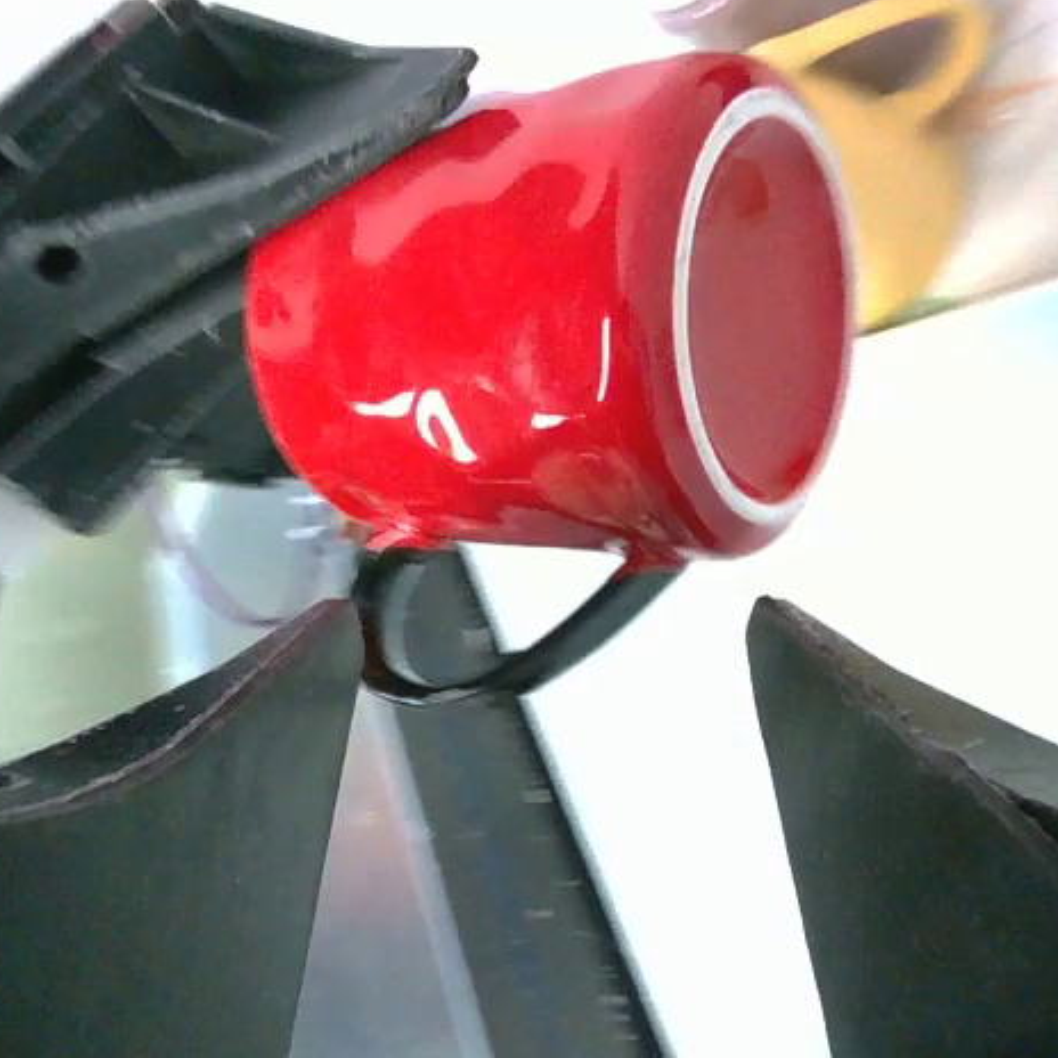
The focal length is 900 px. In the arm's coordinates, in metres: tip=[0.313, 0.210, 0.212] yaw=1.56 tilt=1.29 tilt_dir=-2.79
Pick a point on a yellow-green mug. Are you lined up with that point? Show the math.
Yellow-green mug: at (901, 167)
Where the gripper would land, going straight down: (568, 618)
Error right in the picture ≈ -0.012 m (measured in the arm's xy plane; from this camera angle, the point appears right of the landing spot)
Error up in the picture ≈ 0.157 m
Picture right, in the arm's axes = (cos(yaw), sin(yaw)) = (cos(1.56), sin(1.56)) = (0.011, 1.000)
Picture up, in the arm's axes = (-sin(yaw), cos(yaw)) = (-1.000, 0.011)
Move = error right × picture right + error up × picture up = -0.012 × (0.011, 1.000) + 0.157 × (-1.000, 0.011) = (-0.157, -0.010) m
Target = tip + move = (0.313, 0.210) + (-0.157, -0.010) = (0.156, 0.200) m
Length of the move = √((-0.157)² + (-0.010)²) = 0.157 m
Lined up (within 0.02 m)? 0.157 ≥ 0.02, so no
